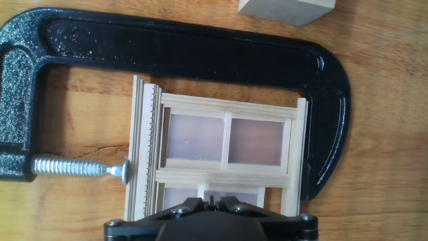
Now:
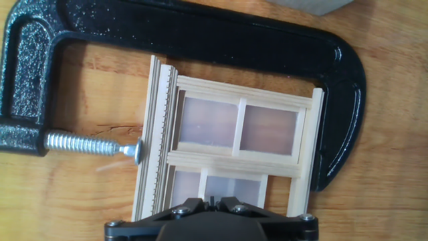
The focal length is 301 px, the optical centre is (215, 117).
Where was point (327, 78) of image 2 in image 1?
[310, 87]
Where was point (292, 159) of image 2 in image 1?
[281, 170]
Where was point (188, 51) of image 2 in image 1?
[171, 68]
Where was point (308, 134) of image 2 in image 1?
[295, 143]
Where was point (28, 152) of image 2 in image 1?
[16, 179]
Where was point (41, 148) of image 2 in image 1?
[29, 173]
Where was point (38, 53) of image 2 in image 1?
[22, 80]
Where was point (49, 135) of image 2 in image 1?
[36, 160]
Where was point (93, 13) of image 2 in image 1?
[74, 37]
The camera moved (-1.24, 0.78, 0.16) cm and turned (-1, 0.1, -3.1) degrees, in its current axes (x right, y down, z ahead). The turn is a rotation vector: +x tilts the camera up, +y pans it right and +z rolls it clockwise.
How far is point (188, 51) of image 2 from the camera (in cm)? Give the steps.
In image 1: (171, 68)
Lens distortion: small
With the camera's turn undone = (171, 68) rotated by (1, -0.1, 3.1) degrees = (173, 60)
Parallax in x = 173 − 188 = -15 px
Pixels from centre = 173 − 215 = -42 px
Depth = (focal length × move right − pixels from centre × move ahead) / parallax = (301 × (-1.24) − (-42) × 0.16) / (-15) = (-373.24 − (-6.72)) / (-15) = -366.52 / (-15) = 24.4 cm
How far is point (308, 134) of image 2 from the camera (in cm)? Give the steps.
In image 1: (295, 143)
Lens distortion: small
With the camera's turn undone = (295, 143) rotated by (1, -0.1, 3.1) degrees = (293, 142)
Parallax in x = 293 − 308 = -15 px
Pixels from centre = 293 − 215 = 78 px
Depth = (focal length × move right − pixels from centre × move ahead) / parallax = (301 × (-1.24) − 78 × 0.16) / (-15) = (-373.24 − 12.48) / (-15) = -385.72 / (-15) = 25.7 cm
